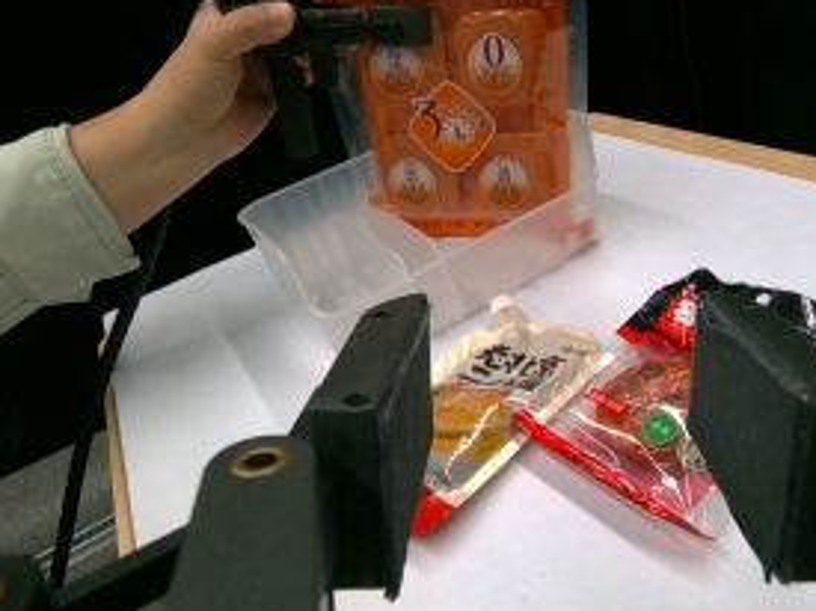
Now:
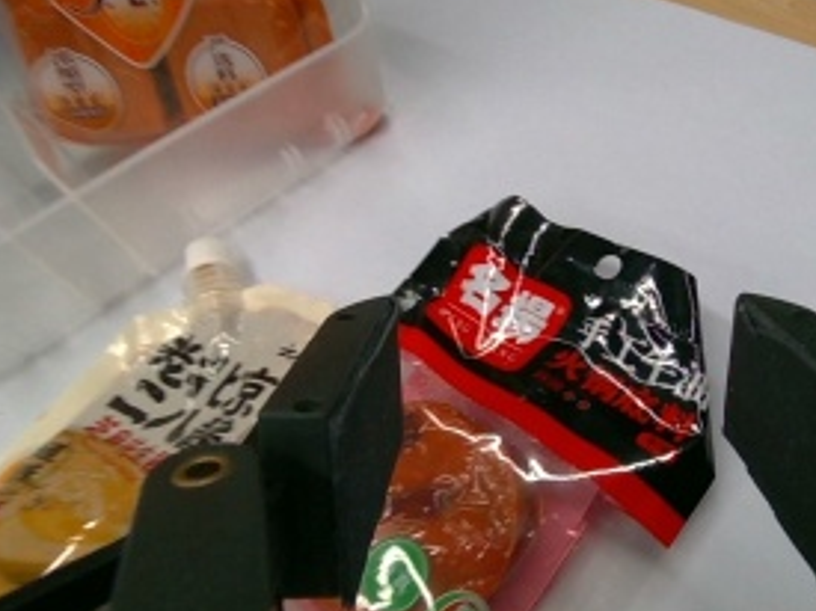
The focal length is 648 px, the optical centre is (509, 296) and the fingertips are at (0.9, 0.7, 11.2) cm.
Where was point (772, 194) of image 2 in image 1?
out of view
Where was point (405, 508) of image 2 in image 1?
[667, 400]
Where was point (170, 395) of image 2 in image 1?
[493, 372]
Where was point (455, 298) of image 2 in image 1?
[670, 317]
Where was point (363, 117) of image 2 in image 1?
[586, 236]
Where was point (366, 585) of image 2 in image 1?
[645, 432]
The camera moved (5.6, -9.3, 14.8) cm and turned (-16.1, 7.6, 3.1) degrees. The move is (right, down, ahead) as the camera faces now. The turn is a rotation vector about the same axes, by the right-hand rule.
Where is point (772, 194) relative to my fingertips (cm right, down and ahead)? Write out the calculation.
Same point in image 1: out of view, so can't triangulate
Estimated depth ≈ 23.8 cm
Right of the camera = (x − centre x) × depth ÷ focal length = (772 − 509) × 23.8 ÷ 648 = 9.7 cm
Down from the camera = (y − centre y) × depth ÷ focal length = (194 − 296) × 23.8 ÷ 648 = -3.7 cm
From the fingertips = (right, down, depth) − fingertips = (9.7, -3.7, 23.8) − (0.9, 0.7, 11.2) = (8.8, -4.4, 12.6) cm
Would the fingertips close on that exact spot? no
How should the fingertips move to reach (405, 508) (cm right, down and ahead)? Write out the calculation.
Same point in image 1: (667, 400)
Lens distortion: small
Without the rotation = (667, 400) rotated by (16.1, -7.6, -3.1) degrees = (578, 210)
Parallax in y = 210 − 508 = -298 px
Pixels from centre = 210 − 296 = -86 px
Depth = (focal length × move down − pixels from centre × move ahead) ÷ parallax = (648 × (-9.3) − (-86) × 14.8) ÷ (-298) = (-6026.4 − (-1272.8)) ÷ (-298) = -4753.6 ÷ (-298) = 16.0 cm
Right of the camera = (x − centre x) × depth ÷ focal length = (405 − 509) × 16.0 ÷ 648 = -2.6 cm
Down from the camera = (y − centre y) × depth ÷ focal length = (508 − 296) × 16.0 ÷ 648 = 5.2 cm
From the fingertips = (right, down, depth) − fingertips = (-2.6, 5.2, 16.0) − (0.9, 0.7, 11.2) = (-3.5, 4.5, 4.8) cm
Would the fingertips close on that exact spot? no
